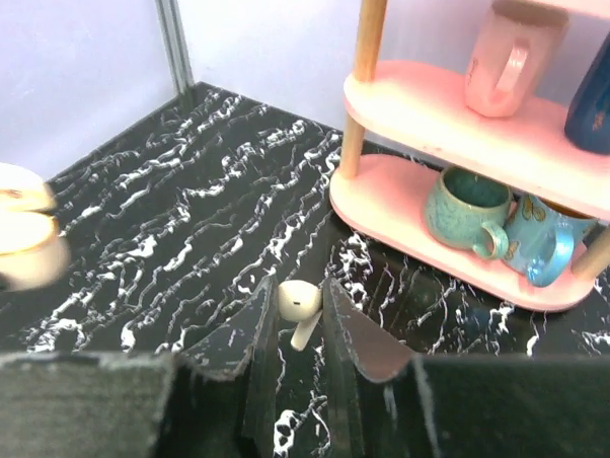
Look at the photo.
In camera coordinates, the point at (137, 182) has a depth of 65.8 centimeters.
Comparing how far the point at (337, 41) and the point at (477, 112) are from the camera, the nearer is the point at (477, 112).
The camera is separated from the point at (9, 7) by 54.9 centimeters.
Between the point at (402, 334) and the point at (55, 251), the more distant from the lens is the point at (402, 334).
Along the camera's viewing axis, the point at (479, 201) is 54.3 centimeters out.
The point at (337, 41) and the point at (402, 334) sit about 48.2 centimeters from each other.
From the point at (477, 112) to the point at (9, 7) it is 64.2 centimeters.
